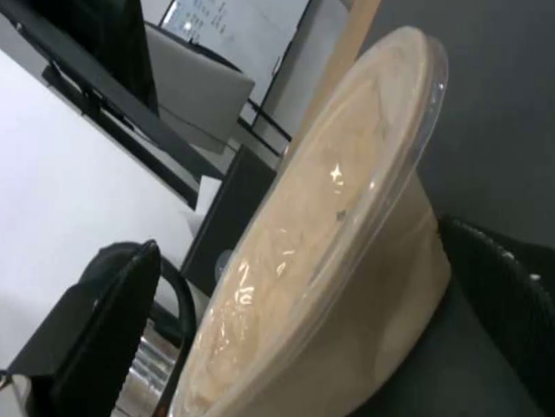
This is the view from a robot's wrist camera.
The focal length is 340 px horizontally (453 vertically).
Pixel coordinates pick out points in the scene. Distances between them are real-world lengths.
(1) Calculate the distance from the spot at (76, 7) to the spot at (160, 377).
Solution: 70.2 cm or so.
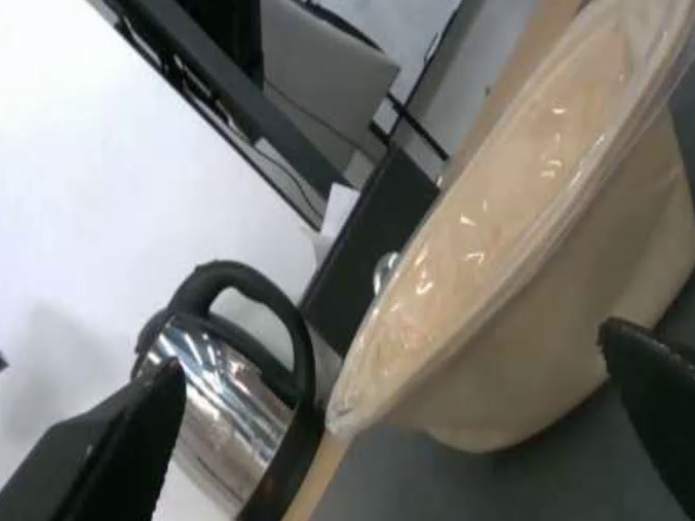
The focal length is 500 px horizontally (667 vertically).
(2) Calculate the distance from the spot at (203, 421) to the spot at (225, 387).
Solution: 4.2 cm or so.
